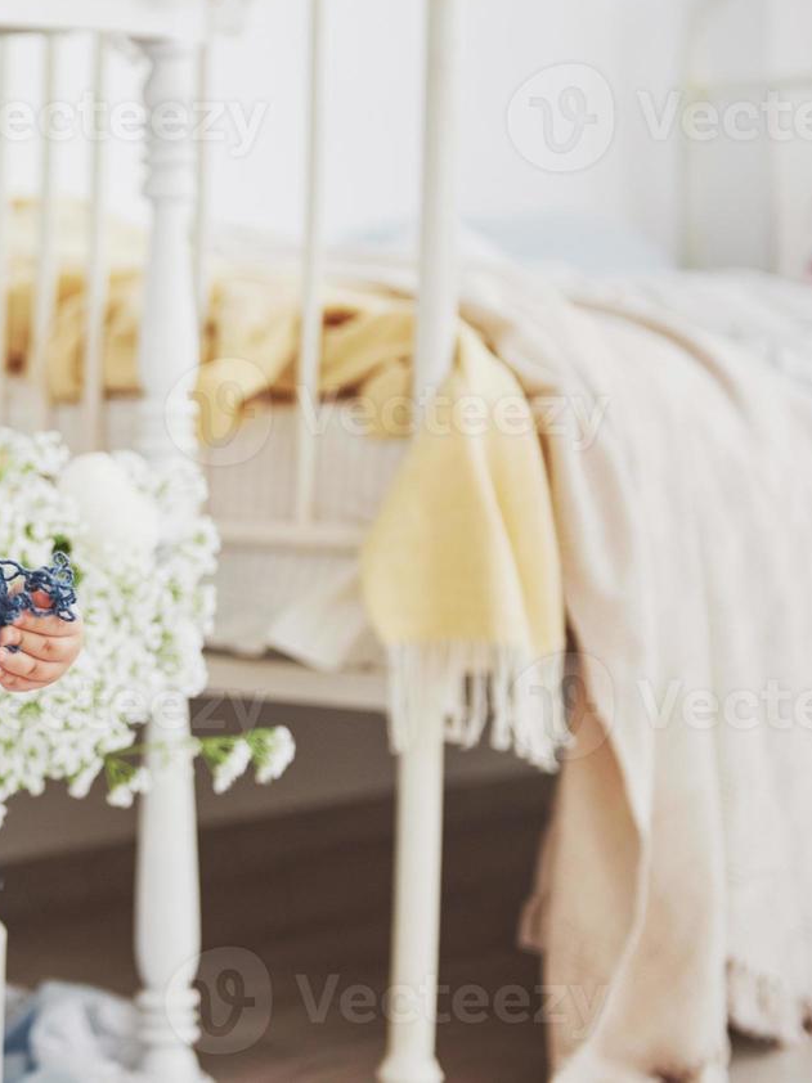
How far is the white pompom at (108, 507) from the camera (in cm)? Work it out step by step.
Endpoints: (73, 458), (149, 559)
True size: about 6.8 cm
Size in the image = sqrt((149 - 73)^2 + (559 - 458)^2) = 126 px
Focal length: about 4220 px
Depth = focal length * true size / size in the image = 4220 * 6.8 / 126 = 227.7 cm
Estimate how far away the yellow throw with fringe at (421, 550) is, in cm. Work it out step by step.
Endpoints: (219, 279), (547, 766)
True size: about 32.9 cm
Size in the image = sqrt((547 - 219)^2 + (766 - 279)^2) = 587 px
Depth = focal length * true size / size in the image = 4220 * 32.9 / 587 = 236.5 cm
